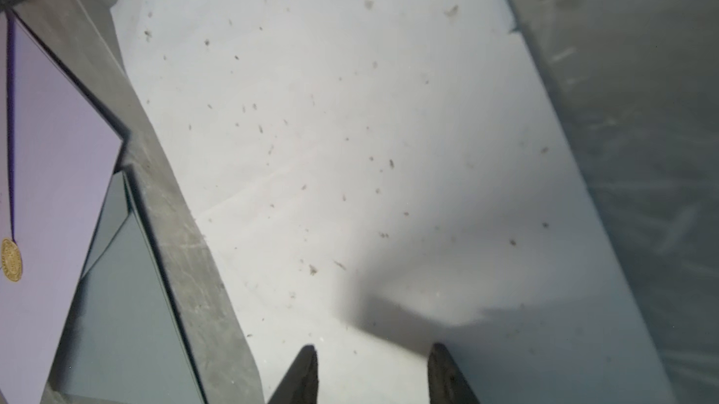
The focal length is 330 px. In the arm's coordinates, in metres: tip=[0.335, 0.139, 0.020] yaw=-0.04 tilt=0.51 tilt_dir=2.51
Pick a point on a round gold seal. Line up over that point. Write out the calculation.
Round gold seal: at (11, 260)
Going straight down, the gripper lands at: (389, 339)
Gap right in the picture ≈ -0.230 m
Gap up in the picture ≈ -0.016 m (measured parallel to the ground, though from here the point appears above the landing spot)
Picture right, in the arm's axes = (cos(yaw), sin(yaw)) = (cos(-0.04), sin(-0.04)) = (0.999, -0.040)
Picture up, in the arm's axes = (-sin(yaw), cos(yaw)) = (0.040, 0.999)
Move = gap right × picture right + gap up × picture up = -0.230 × (0.999, -0.040) + (-0.016) × (0.040, 0.999) = (-0.230, -0.007) m
New position = tip + move = (0.335, 0.139) + (-0.230, -0.007) = (0.105, 0.132) m
Length of the move = √((-0.230)² + (-0.007)²) = 0.230 m
Already lined up (within 0.02 m)? 0.230 ≥ 0.02, so no
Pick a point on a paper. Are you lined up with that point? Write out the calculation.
Paper: at (329, 64)
Going straight down, the gripper lands at: (389, 339)
Gap right in the picture ≈ -0.020 m
Gap up in the picture ≈ 0.079 m
Picture right, in the arm's axes = (cos(yaw), sin(yaw)) = (cos(-0.04), sin(-0.04)) = (0.999, -0.040)
Picture up, in the arm's axes = (-sin(yaw), cos(yaw)) = (0.040, 0.999)
Move = gap right × picture right + gap up × picture up = -0.020 × (0.999, -0.040) + 0.079 × (0.040, 0.999) = (-0.017, 0.080) m
New position = tip + move = (0.335, 0.139) + (-0.017, 0.080) = (0.318, 0.219) m
Length of the move = √((-0.017)² + 0.080²) = 0.082 m
Lined up (within 0.02 m)? 0.082 ≥ 0.02, so no
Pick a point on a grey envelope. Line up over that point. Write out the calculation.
Grey envelope: at (123, 359)
Going straight down, the gripper lands at: (389, 339)
Gap right in the picture ≈ -0.155 m
Gap up in the picture ≈ -0.059 m
Picture right, in the arm's axes = (cos(yaw), sin(yaw)) = (cos(-0.04), sin(-0.04)) = (0.999, -0.040)
Picture up, in the arm's axes = (-sin(yaw), cos(yaw)) = (0.040, 0.999)
Move = gap right × picture right + gap up × picture up = -0.155 × (0.999, -0.040) + (-0.059) × (0.040, 0.999) = (-0.157, -0.053) m
New position = tip + move = (0.335, 0.139) + (-0.157, -0.053) = (0.178, 0.086) m
Length of the move = √((-0.157)² + (-0.053)²) = 0.166 m
Already lined up (within 0.02 m)? 0.166 ≥ 0.02, so no
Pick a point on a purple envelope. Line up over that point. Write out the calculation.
Purple envelope: at (50, 146)
Going straight down, the gripper lands at: (389, 339)
Gap right in the picture ≈ -0.181 m
Gap up in the picture ≈ 0.048 m
Picture right, in the arm's axes = (cos(yaw), sin(yaw)) = (cos(-0.04), sin(-0.04)) = (0.999, -0.040)
Picture up, in the arm's axes = (-sin(yaw), cos(yaw)) = (0.040, 0.999)
Move = gap right × picture right + gap up × picture up = -0.181 × (0.999, -0.040) + 0.048 × (0.040, 0.999) = (-0.179, 0.055) m
New position = tip + move = (0.335, 0.139) + (-0.179, 0.055) = (0.156, 0.194) m
Length of the move = √((-0.179)² + 0.055²) = 0.187 m
Already lined up (within 0.02 m)? 0.187 ≥ 0.02, so no
